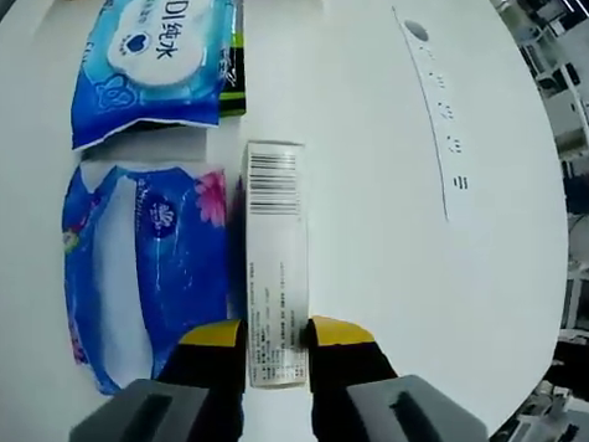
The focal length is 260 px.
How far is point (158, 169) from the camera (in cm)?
11.5
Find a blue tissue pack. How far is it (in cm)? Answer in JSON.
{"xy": [146, 271], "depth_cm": 10.1}
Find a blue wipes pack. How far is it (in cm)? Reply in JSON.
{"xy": [158, 29], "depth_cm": 14.0}
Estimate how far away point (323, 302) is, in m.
0.176
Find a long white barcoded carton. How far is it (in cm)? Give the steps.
Position in the image: (275, 248)
Endpoints: (246, 265), (308, 264)
Size in the image = √((308 - 246)² + (265 - 264)²) = 62 px
Physical size ≈ 2.7 cm
Distance = focal length · physical size / size in the image = 260 · 2.7 / 62 = 11.3 cm
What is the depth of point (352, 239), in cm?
18.8
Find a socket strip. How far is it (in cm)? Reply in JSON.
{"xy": [443, 123], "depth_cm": 23.4}
